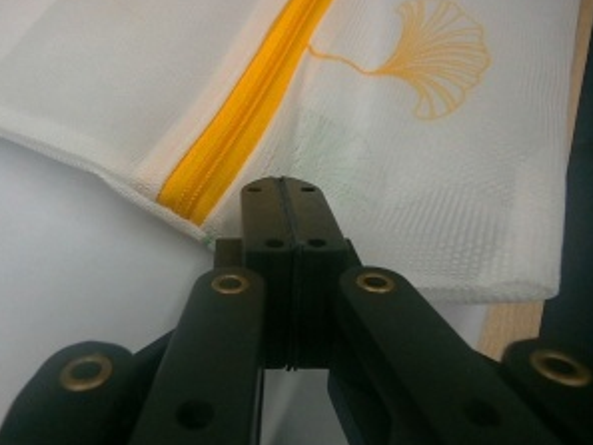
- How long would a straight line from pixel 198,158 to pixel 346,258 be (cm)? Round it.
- Approximately 6 cm.
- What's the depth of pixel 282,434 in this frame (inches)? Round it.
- Approximately 4 in.
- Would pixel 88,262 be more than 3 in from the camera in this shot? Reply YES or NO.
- YES.
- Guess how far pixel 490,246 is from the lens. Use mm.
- Approximately 106 mm.
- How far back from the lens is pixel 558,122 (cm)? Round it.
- Approximately 14 cm.
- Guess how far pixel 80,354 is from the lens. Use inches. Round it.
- Approximately 2 in.
